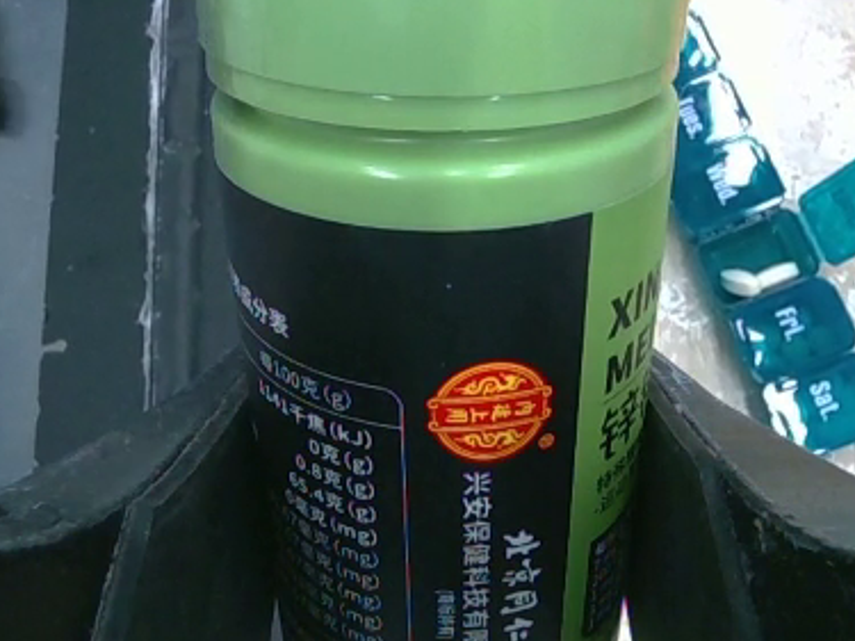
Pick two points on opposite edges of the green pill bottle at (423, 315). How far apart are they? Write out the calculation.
Real size: about 4.4 cm
Edge pixels: (240, 315), (653, 315)
Apparent size = 653 - 240 = 413 px
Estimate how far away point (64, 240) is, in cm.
39.1
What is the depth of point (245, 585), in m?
0.108
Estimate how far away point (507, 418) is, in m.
0.088
